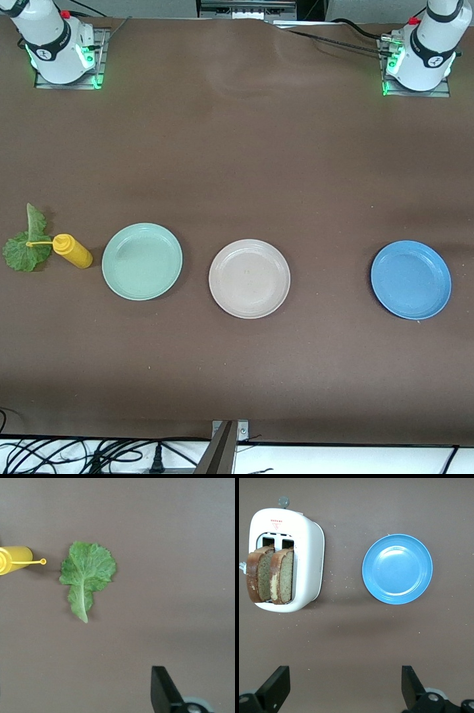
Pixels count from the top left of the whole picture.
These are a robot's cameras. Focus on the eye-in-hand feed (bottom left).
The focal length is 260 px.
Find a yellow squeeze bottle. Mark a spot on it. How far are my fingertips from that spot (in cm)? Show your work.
Where the fingertips would meet: pixel (77, 672), depth ≈ 16.4 cm
Yellow squeeze bottle: pixel (7, 560), depth ≈ 43.5 cm
Forward = object depth - fingertip depth = 43.5 - 16.4 = 27.1 cm
Right of the fingertips ≈ -13.6 cm
Down from the fingertips ≈ -9.0 cm
Distance = √(forward² + right² + down²) = √(27.1² + (-13.6)² + (-9.0)²) = 31.6 cm
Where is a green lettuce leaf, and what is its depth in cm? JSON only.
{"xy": [88, 570], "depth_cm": 56.4}
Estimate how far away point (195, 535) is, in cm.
56.3
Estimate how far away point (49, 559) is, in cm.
57.9
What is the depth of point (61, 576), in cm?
58.0
